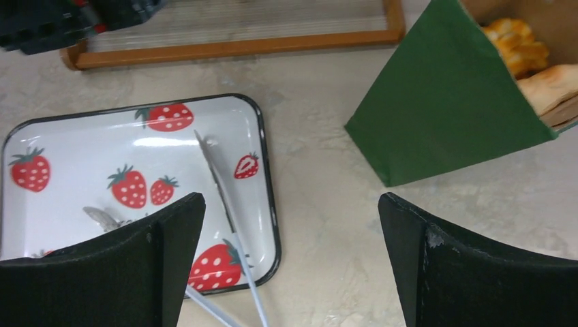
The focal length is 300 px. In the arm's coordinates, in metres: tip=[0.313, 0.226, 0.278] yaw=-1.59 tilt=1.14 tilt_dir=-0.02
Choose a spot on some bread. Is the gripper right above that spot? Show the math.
Bread: at (551, 86)
Spot straight below the gripper: (293, 226)
Offset right in the picture ≈ 0.213 m
Offset up in the picture ≈ 0.102 m
Picture right, in the arm's axes = (cos(yaw), sin(yaw)) = (cos(-1.59), sin(-1.59)) = (-0.019, -1.000)
Picture up, in the arm's axes = (-sin(yaw), cos(yaw)) = (1.000, -0.019)
Move = offset right × picture right + offset up × picture up = 0.213 × (-0.019, -1.000) + 0.102 × (1.000, -0.019) = (0.098, -0.215) m
Target = tip + move = (0.313, 0.226) + (0.098, -0.215) = (0.411, 0.011) m
Length of the move = √(0.098² + (-0.215)²) = 0.236 m
Lined up (within 0.02 m)? 0.236 ≥ 0.02, so no
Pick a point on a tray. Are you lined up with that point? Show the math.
Tray: at (113, 160)
Spot straight below the gripper: (293, 226)
Offset right in the picture ≈ -0.254 m
Offset up in the picture ≈ 0.088 m
Picture right, in the arm's axes = (cos(yaw), sin(yaw)) = (cos(-1.59), sin(-1.59)) = (-0.019, -1.000)
Picture up, in the arm's axes = (-sin(yaw), cos(yaw)) = (1.000, -0.019)
Move = offset right × picture right + offset up × picture up = -0.254 × (-0.019, -1.000) + 0.088 × (1.000, -0.019) = (0.093, 0.252) m
Target = tip + move = (0.313, 0.226) + (0.093, 0.252) = (0.406, 0.478) m
Length of the move = √(0.093² + 0.252²) = 0.269 m
Lined up (within 0.02 m)? 0.269 ≥ 0.02, so no
